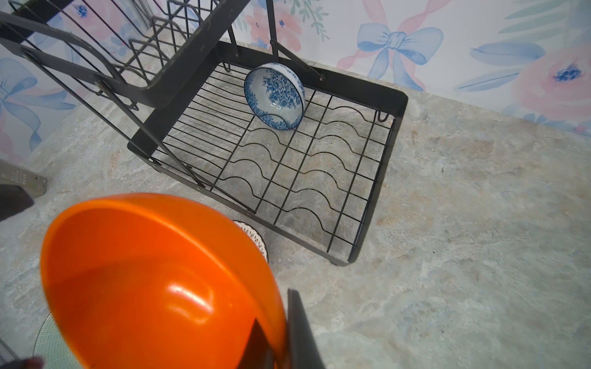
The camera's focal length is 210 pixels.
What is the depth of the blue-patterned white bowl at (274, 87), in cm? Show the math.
True size ≈ 11.5 cm
Edges: (270, 63), (278, 129)
Apparent size = √((278 − 270)² + (129 − 63)²) = 66 px
Depth = focal length × true size / apparent size = 210 × 11.5 / 66 = 36.6 cm
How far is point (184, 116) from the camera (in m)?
0.46
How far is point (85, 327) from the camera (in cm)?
10.3
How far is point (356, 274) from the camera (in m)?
0.31
